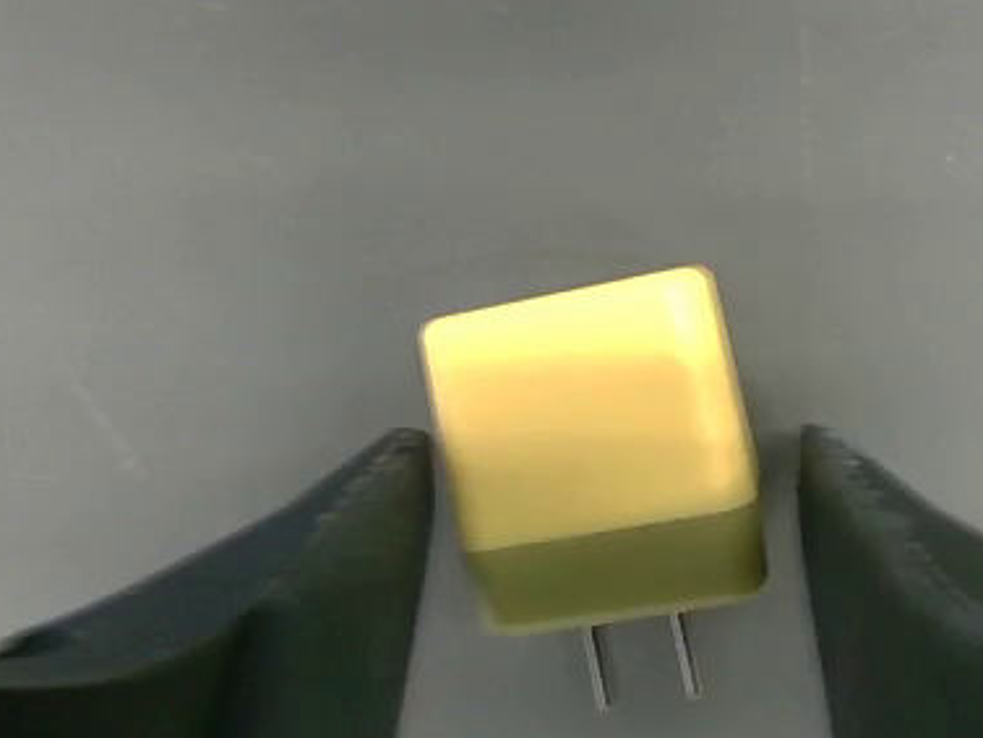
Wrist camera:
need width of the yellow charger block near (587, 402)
3.9 centimeters
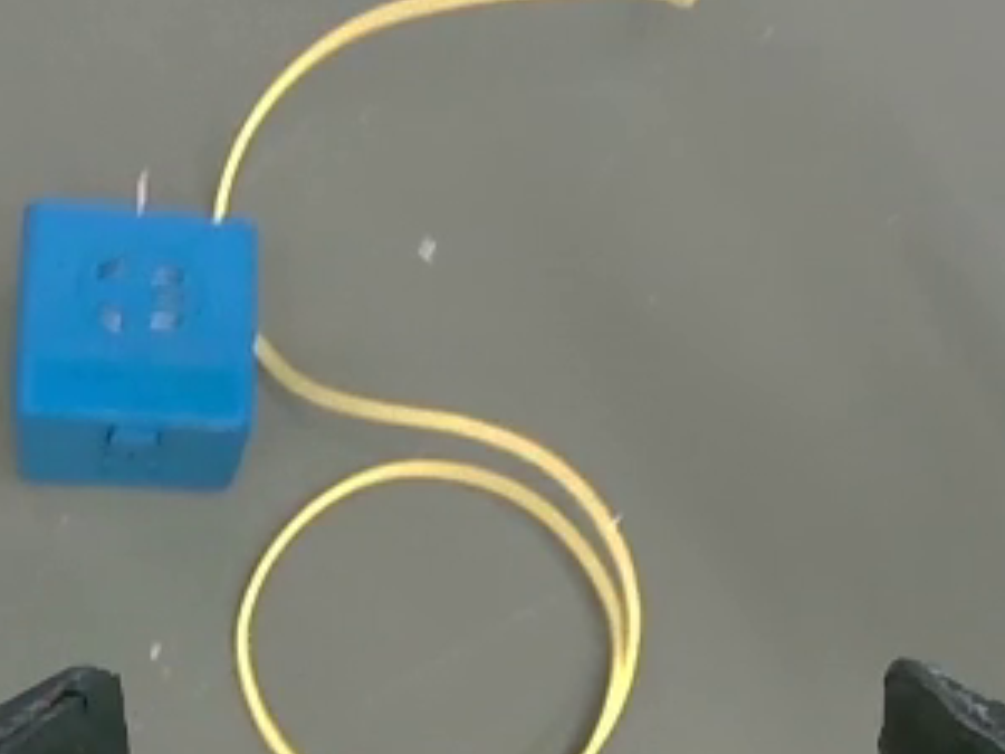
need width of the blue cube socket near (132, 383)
5.7 centimeters
